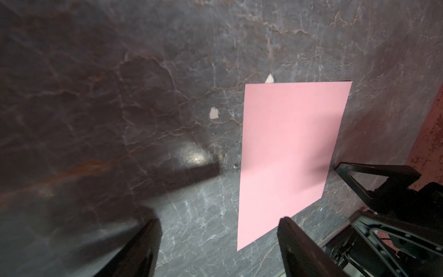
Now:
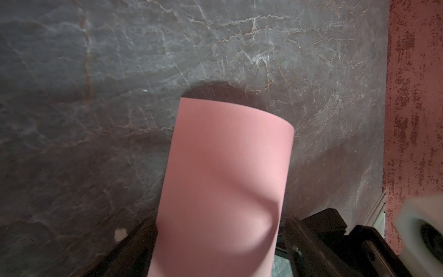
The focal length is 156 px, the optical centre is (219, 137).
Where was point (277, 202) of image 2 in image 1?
moved
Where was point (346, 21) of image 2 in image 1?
out of view
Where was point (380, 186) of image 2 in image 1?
hidden
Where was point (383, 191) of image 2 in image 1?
hidden
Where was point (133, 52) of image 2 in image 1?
out of view
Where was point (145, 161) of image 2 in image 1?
[246, 52]
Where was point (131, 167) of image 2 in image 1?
[235, 52]
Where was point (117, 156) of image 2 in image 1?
[228, 34]
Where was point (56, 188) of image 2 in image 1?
[183, 43]
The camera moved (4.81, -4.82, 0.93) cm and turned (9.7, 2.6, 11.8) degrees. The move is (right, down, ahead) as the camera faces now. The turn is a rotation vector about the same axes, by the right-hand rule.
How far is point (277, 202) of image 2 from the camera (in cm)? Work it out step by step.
Same point in image 1: it moved, so can't triangulate
Depth ≈ 10.5 cm
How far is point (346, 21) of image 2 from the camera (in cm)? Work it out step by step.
Same point in image 1: out of view, so can't triangulate
Depth ≈ 25.8 cm
